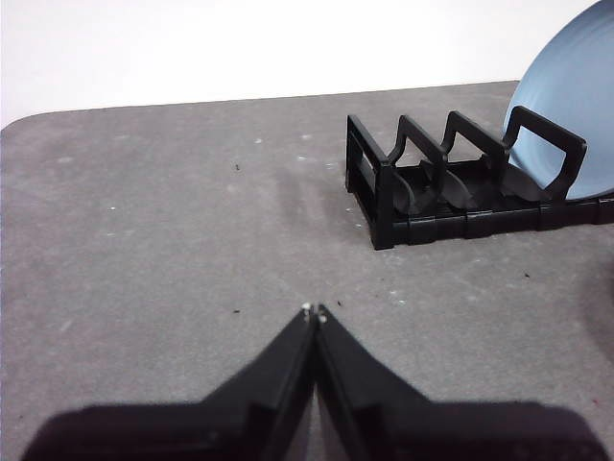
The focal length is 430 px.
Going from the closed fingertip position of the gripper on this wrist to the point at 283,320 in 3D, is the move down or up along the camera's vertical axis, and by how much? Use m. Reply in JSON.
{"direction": "down", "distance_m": 0.035}

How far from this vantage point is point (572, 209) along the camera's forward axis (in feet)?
1.256

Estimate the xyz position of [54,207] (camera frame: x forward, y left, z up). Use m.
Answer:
(0.440, 0.261, 0.023)

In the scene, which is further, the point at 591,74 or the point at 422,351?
the point at 591,74

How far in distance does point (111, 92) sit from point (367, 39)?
0.441m

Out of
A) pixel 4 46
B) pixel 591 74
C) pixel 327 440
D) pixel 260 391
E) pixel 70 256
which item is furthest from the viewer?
pixel 4 46

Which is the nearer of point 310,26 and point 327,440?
point 327,440

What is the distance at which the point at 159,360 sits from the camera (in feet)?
0.892

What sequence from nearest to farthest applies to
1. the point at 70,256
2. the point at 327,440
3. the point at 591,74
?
the point at 327,440 < the point at 70,256 < the point at 591,74

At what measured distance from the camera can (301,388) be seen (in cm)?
9.9

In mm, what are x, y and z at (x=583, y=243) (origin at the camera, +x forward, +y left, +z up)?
(372, -228, -10)

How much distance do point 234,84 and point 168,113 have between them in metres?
0.130

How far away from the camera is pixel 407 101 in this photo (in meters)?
0.732

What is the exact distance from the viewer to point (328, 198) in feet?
1.475

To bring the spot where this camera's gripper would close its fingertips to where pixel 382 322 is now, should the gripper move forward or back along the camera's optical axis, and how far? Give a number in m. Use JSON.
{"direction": "forward", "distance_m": 0.165}

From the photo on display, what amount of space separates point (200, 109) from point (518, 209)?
20.60 inches

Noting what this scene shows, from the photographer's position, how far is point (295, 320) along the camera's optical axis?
0.117m

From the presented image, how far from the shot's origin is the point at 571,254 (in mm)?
359

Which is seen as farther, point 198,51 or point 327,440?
point 198,51

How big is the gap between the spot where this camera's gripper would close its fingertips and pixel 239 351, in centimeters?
16.0

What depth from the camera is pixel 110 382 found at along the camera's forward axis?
0.849 feet

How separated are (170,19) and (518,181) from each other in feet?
1.883

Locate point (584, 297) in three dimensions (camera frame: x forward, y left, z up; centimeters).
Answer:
(31.5, -19.4, -4.7)

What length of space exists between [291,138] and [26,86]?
457 millimetres

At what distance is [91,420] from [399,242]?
0.338 metres

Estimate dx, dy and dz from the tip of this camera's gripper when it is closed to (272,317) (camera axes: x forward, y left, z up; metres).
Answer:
(0.170, 0.029, -0.033)

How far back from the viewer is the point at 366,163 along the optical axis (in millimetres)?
412
